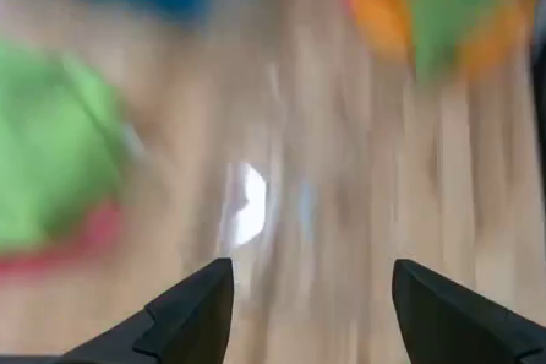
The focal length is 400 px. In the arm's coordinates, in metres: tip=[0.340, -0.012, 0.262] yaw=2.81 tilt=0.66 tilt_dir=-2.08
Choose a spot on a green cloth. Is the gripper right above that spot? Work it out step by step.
Green cloth: pixel (11, 163)
Spot straight below the gripper: (253, 317)
Gap right in the picture ≈ -0.206 m
Gap up in the picture ≈ 0.118 m
Picture right, in the arm's axes = (cos(yaw), sin(yaw)) = (cos(2.81), sin(2.81)) = (-0.946, 0.326)
Picture up, in the arm's axes = (-sin(yaw), cos(yaw)) = (-0.326, -0.946)
Move = gap right × picture right + gap up × picture up = -0.206 × (-0.946, 0.326) + 0.118 × (-0.326, -0.946) = (0.156, -0.179) m
Goal = tip + move = (0.340, -0.012) + (0.156, -0.179) = (0.496, -0.191) m
Length of the move = √(0.156² + (-0.179)²) = 0.237 m
Lined up (within 0.02 m)? 0.237 ≥ 0.02, so no
